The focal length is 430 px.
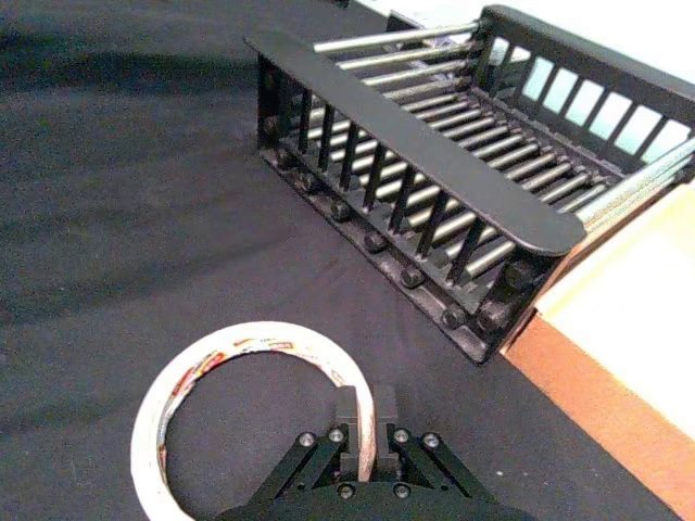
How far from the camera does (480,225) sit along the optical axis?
0.19 meters

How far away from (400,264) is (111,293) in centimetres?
15.3

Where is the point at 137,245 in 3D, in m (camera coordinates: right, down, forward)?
(-0.118, -0.012, 0.236)

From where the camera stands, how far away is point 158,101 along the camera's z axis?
0.35 meters

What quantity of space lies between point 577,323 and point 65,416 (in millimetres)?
255

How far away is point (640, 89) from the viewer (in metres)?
0.31

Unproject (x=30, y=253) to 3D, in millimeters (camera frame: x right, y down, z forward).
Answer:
(-167, -7, 222)

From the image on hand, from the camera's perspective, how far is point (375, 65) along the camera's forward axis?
319 mm

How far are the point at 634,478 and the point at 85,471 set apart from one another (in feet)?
0.74

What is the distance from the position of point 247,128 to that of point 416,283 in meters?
0.20

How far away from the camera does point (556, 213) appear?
0.16 m

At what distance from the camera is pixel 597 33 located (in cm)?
40.7

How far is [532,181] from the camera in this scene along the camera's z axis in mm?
322

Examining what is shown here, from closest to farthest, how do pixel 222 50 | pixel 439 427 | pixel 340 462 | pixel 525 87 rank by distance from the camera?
pixel 340 462
pixel 439 427
pixel 525 87
pixel 222 50

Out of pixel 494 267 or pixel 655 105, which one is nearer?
pixel 494 267

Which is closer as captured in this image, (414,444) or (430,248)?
(414,444)

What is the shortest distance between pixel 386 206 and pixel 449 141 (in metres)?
0.07

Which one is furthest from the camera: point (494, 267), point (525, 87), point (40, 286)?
point (525, 87)

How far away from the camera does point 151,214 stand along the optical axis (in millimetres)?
255

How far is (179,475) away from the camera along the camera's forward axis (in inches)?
6.29

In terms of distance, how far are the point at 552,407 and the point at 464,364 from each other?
4.5 cm

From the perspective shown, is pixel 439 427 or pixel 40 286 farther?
pixel 40 286

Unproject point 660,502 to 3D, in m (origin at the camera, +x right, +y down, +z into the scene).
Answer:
(0.132, 0.100, 0.180)
